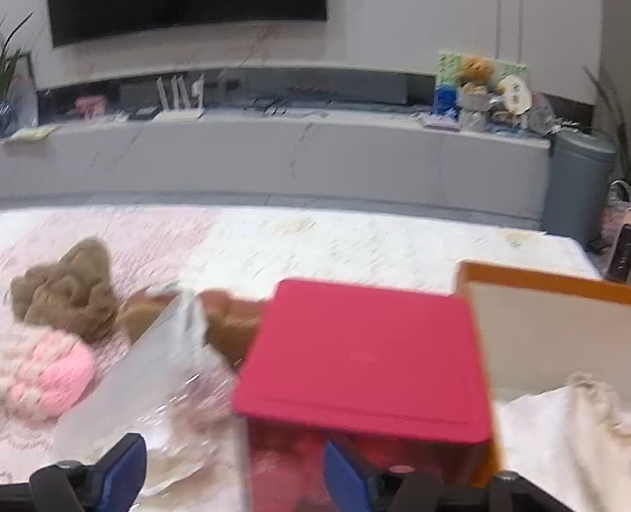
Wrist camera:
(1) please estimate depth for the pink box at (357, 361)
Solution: around 0.23 m
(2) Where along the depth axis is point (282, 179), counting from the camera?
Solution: around 1.84 m
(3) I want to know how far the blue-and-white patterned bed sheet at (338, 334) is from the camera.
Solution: I can't spot any blue-and-white patterned bed sheet.
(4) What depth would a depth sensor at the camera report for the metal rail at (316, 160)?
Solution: I can't tell, because I don't see any metal rail.
